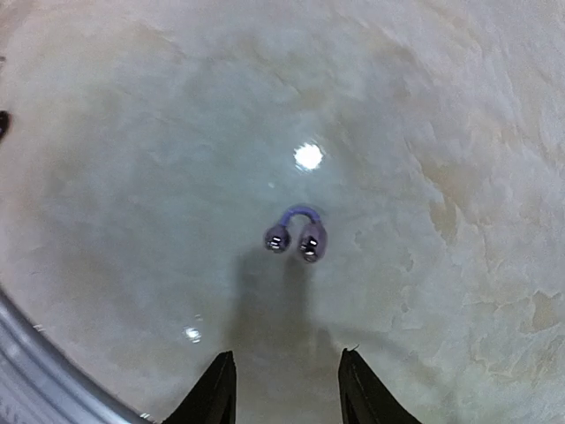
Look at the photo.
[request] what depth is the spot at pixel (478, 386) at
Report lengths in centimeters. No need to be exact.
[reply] Approx. 14 cm.
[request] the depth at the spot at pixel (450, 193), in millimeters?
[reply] Approx. 148 mm.
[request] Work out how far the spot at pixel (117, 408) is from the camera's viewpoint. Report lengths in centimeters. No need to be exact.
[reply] Approx. 15 cm.
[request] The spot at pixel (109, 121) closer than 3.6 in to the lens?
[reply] Nope.
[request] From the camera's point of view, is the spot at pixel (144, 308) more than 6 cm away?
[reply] Yep.
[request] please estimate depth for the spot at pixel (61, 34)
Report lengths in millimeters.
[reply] Approx. 157 mm.
